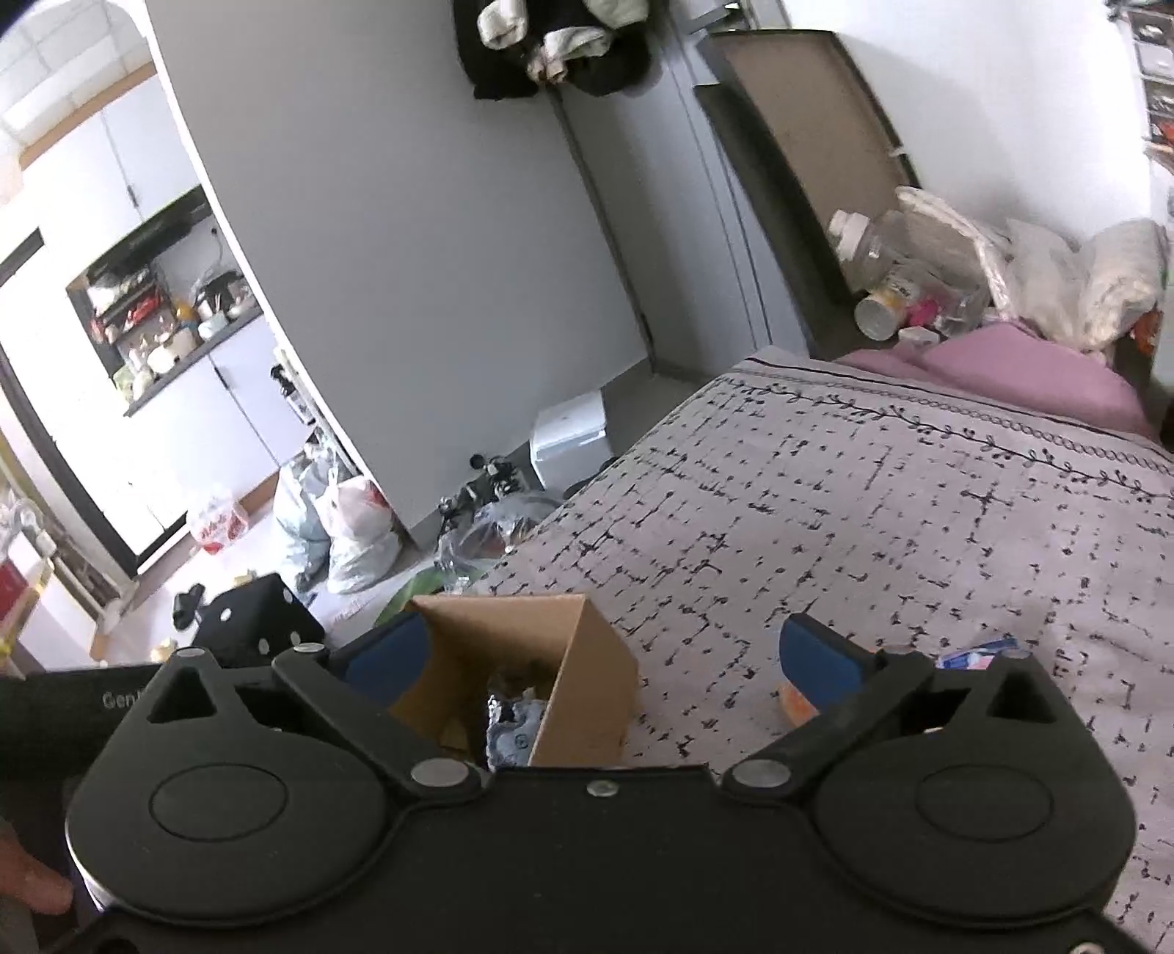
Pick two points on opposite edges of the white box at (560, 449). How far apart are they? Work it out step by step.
Real size ≈ 20.2 cm
Edges: (531, 461), (606, 432)
Size in the image = √((606 - 531)² + (461 - 432)²) = 80 px
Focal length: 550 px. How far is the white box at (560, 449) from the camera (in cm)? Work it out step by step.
Distance = focal length × real size / size in the image = 550 × 20.2 / 80 = 138.9 cm
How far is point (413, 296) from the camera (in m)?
1.254
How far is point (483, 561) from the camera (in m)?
1.204
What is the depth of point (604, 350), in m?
1.634
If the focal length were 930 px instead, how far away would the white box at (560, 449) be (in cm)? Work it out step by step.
Distance = focal length × real size / size in the image = 930 × 20.2 / 80 = 234.8 cm
